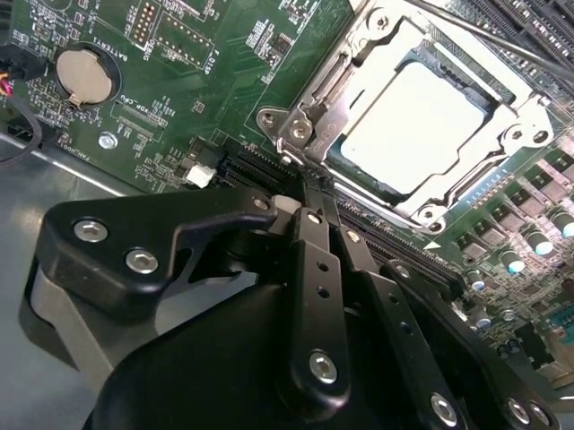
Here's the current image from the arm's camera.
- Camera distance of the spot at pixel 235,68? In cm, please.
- approximately 13.2 centimeters
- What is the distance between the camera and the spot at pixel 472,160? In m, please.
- approximately 0.143 meters
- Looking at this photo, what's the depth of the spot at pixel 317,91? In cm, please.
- approximately 12.9 centimeters
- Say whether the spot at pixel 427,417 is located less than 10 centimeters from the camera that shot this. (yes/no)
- yes
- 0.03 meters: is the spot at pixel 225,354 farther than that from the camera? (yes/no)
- yes
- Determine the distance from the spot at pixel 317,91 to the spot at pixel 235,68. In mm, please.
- approximately 32 millimeters
